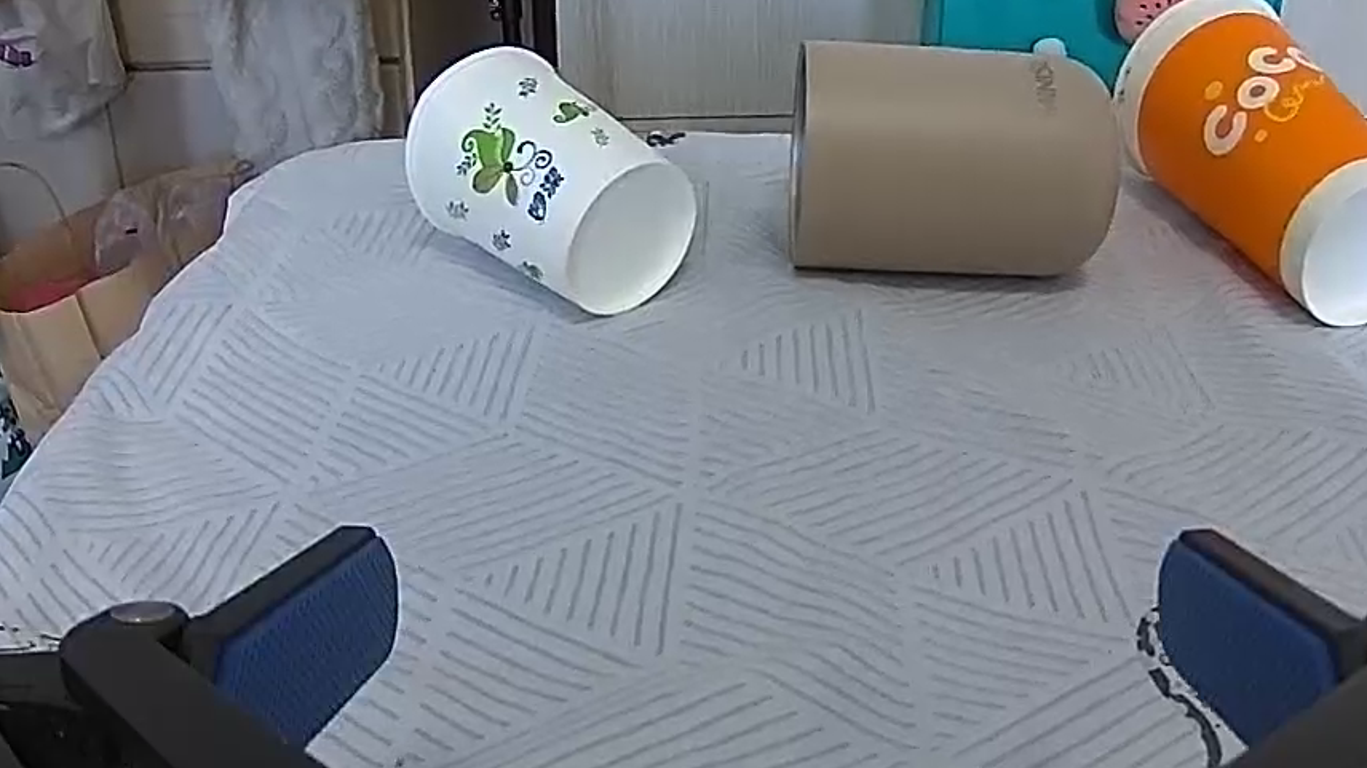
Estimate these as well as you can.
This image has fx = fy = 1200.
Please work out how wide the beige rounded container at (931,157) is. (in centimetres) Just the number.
7.3

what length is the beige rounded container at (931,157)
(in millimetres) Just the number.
106

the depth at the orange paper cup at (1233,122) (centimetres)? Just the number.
40.6

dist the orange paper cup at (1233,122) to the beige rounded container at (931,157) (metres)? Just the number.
0.125

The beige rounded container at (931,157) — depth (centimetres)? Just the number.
36.7

